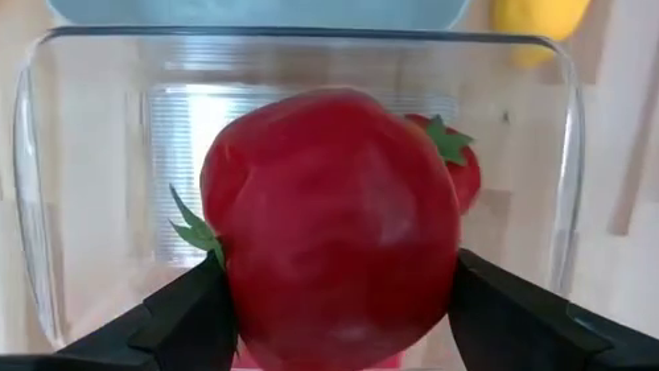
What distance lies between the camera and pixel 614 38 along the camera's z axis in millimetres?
288

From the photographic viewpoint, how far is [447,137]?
23.1 centimetres

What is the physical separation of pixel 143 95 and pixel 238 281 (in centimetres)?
22.1

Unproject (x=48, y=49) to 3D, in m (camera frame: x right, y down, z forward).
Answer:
(-0.115, -0.056, 0.168)

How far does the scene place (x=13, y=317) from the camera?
0.29 metres

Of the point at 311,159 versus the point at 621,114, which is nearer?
the point at 311,159

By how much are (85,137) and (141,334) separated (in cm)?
25.2

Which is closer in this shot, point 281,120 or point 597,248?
point 281,120

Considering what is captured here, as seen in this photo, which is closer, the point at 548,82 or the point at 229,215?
the point at 229,215

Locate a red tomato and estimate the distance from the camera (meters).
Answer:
(332, 225), 0.082 meters

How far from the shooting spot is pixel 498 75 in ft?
0.94

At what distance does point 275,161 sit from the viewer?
3.37 inches

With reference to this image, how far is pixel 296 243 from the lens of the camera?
0.08m

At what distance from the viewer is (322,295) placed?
8.3 centimetres

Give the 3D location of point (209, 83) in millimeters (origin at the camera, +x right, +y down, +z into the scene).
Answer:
(-77, -65, 271)

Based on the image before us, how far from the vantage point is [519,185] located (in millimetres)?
300

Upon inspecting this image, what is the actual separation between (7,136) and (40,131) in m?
0.02

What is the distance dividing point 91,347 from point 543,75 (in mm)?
303
